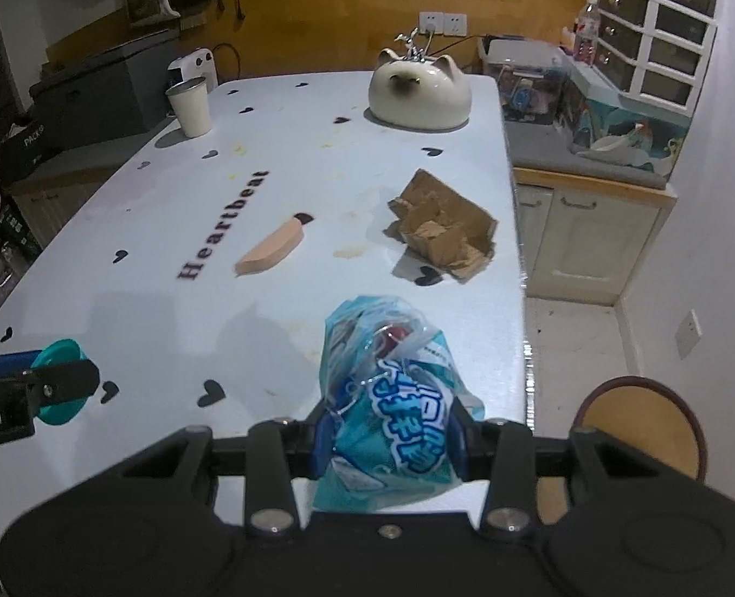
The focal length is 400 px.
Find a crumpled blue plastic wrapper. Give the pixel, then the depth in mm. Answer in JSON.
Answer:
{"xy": [390, 406], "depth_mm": 118}

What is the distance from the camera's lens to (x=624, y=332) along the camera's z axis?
1141 millimetres

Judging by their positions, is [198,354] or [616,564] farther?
[198,354]

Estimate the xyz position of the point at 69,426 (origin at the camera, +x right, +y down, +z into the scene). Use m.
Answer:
(-0.290, 0.120, 0.295)

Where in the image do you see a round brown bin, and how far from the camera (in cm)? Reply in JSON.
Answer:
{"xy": [644, 429], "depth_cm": 56.1}

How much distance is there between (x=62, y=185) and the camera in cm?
132.2

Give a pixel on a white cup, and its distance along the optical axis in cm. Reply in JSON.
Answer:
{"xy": [189, 105], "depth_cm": 63.0}

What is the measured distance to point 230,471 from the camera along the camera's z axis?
0.09 metres

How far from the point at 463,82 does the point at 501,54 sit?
2.039 feet

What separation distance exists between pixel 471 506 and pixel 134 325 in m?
0.36

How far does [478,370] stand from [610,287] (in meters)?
1.14

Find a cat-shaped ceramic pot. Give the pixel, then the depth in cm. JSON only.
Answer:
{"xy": [419, 91], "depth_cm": 55.2}

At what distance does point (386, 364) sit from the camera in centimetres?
12.8

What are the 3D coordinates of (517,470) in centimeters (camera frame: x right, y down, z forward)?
(2.9, 3.3, 6.9)

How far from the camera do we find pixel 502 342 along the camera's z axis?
323 mm

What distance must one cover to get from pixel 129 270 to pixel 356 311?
0.41m

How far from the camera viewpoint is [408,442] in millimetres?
114

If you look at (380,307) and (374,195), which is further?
(374,195)

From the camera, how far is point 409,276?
1.263ft

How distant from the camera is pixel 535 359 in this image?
1.15 meters

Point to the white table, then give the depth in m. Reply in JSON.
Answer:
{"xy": [167, 232], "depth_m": 0.479}

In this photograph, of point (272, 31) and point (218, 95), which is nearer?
point (218, 95)
